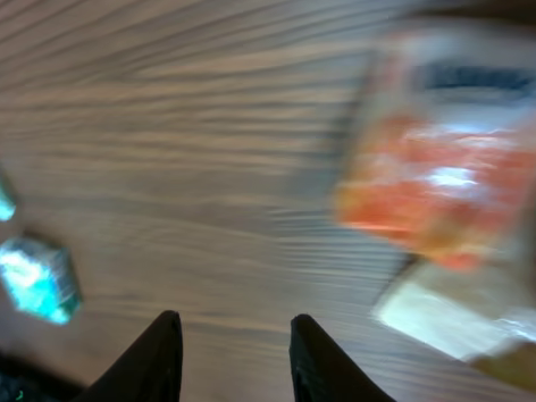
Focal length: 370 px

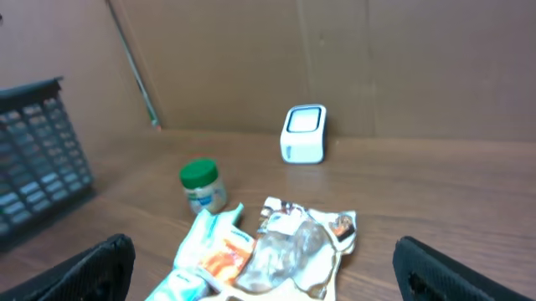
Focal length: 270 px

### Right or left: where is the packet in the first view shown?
right

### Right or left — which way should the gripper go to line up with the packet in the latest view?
left

